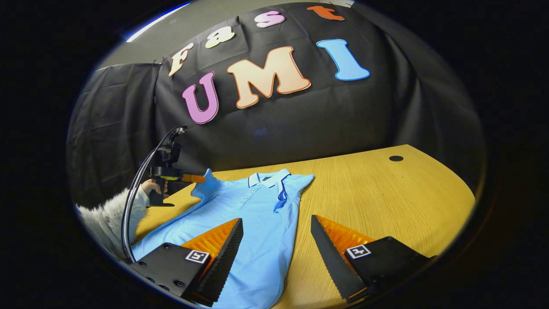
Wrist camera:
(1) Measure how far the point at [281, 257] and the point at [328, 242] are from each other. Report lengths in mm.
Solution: approx 132 mm
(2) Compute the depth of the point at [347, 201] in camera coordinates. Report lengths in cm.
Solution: The point at [347, 201] sits about 26 cm away.
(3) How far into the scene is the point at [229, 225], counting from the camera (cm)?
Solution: The camera is 12 cm from the point at [229, 225].
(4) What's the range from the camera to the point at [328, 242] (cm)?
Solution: Depth: 8 cm.
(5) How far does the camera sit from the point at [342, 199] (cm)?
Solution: It's 27 cm away.
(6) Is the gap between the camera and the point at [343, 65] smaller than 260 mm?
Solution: no
